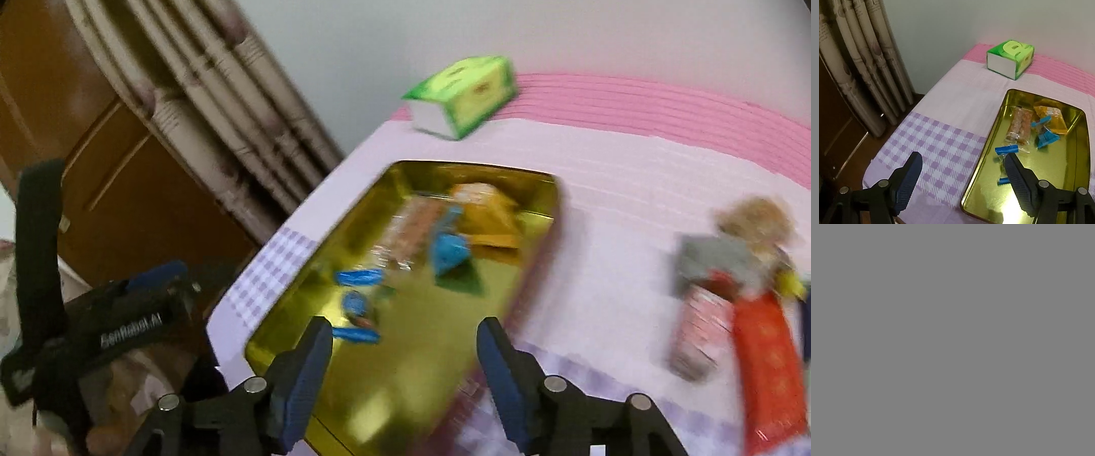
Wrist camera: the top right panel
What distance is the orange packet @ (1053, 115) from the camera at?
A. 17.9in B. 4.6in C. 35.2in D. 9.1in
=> D
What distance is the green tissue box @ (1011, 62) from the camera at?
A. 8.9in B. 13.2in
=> B
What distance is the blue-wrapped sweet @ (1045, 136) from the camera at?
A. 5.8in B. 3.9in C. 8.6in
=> C
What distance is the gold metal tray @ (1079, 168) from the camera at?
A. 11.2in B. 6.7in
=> B
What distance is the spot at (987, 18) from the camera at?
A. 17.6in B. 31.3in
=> A
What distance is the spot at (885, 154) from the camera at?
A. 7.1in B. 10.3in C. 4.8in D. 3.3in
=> B
